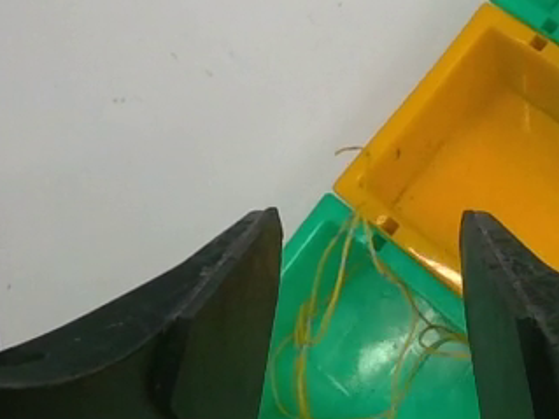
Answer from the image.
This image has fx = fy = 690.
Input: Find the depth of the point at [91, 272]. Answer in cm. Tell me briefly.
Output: Looking through the camera, the point at [91, 272] is about 44.6 cm away.
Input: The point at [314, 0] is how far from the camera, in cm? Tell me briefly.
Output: In this image, the depth of the point at [314, 0] is roughly 43.0 cm.
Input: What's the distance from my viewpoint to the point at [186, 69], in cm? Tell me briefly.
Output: From the lens, the point at [186, 69] is about 45.3 cm away.
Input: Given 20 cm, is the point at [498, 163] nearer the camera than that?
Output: nope
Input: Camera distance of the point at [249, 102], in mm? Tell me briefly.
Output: Looking through the camera, the point at [249, 102] is about 433 mm away.
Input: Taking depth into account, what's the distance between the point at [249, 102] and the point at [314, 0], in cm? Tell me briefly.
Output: Between the point at [249, 102] and the point at [314, 0], the distance is 7.7 cm.
